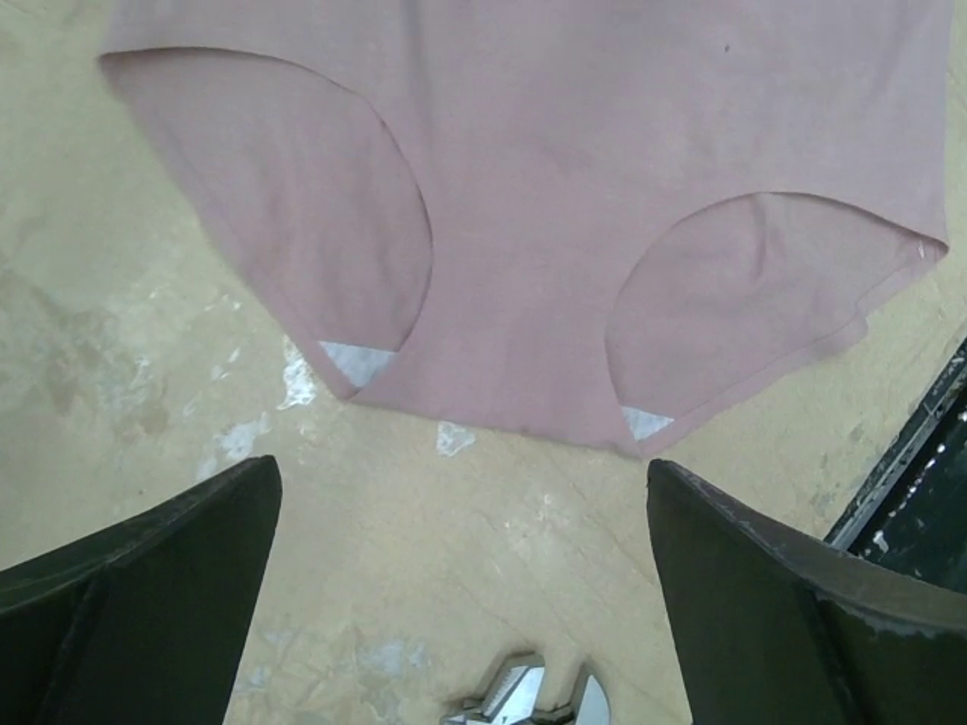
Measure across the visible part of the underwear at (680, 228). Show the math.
True size ≈ 32.0 cm
Opposite edges: (206, 228), (945, 228)
Apparent size = 945 - 206 = 739 px
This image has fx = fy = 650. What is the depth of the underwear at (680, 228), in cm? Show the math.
Distance from the camera = focal length * true size / apparent size = 650 * 32.0 / 739 = 28.1 cm
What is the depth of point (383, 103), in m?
0.26
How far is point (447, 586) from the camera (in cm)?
29.9
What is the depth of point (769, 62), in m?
0.27
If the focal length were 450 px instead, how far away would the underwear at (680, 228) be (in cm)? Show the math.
Distance from the camera = focal length * true size / apparent size = 450 * 32.0 / 739 = 19.5 cm
